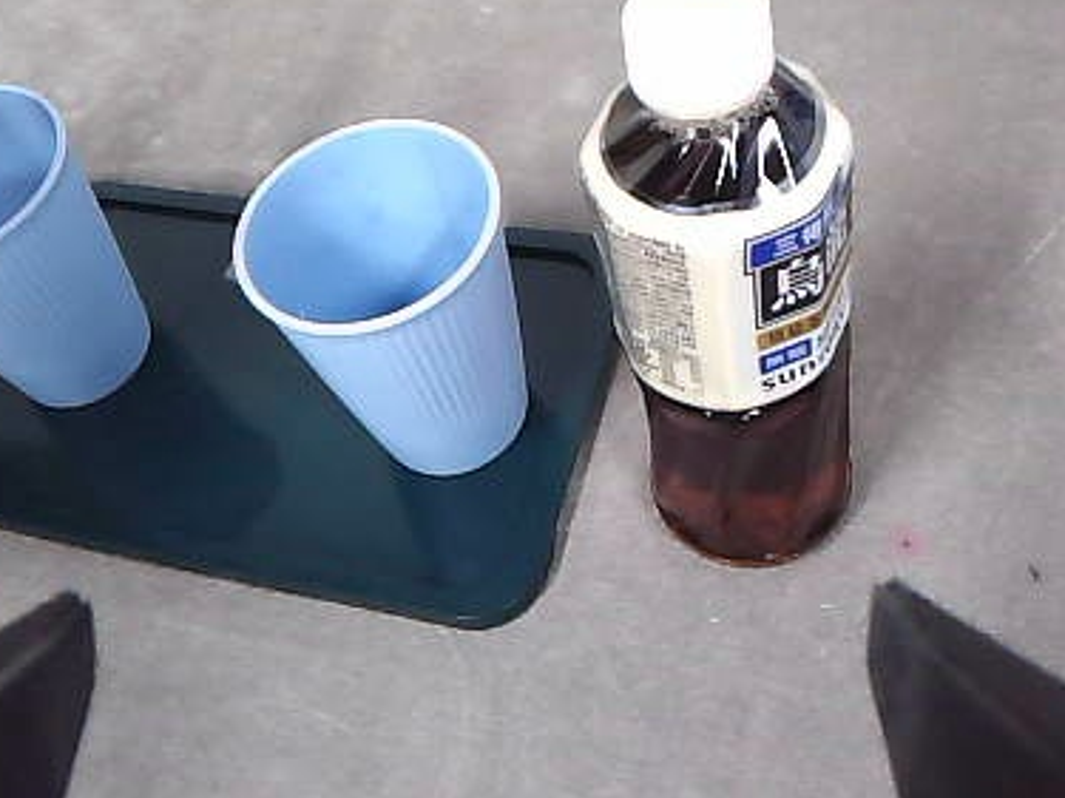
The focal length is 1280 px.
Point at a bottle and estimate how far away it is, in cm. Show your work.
Pixel: (719, 157)
Edges: (606, 262), (847, 262)
Size in pixels = 847 - 606 = 241 px
Actual size ≈ 5.7 cm
Depth = focal length × actual size / size in pixels = 1280 × 5.7 / 241 = 30.3 cm
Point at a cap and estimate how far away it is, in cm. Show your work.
Pixel: (700, 15)
Edges: (626, 46), (771, 35)
Size in pixels = √((771 - 626)² + (46 - 35)²) = 145 px
Actual size ≈ 2.9 cm
Depth = focal length × actual size / size in pixels = 1280 × 2.9 / 145 = 25.6 cm
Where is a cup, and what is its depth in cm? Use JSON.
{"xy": [44, 328], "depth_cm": 45.4}
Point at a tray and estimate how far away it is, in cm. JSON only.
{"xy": [220, 467], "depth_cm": 47.0}
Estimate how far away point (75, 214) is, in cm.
44.3
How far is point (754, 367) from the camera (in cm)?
31.7
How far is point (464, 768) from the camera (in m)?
0.392
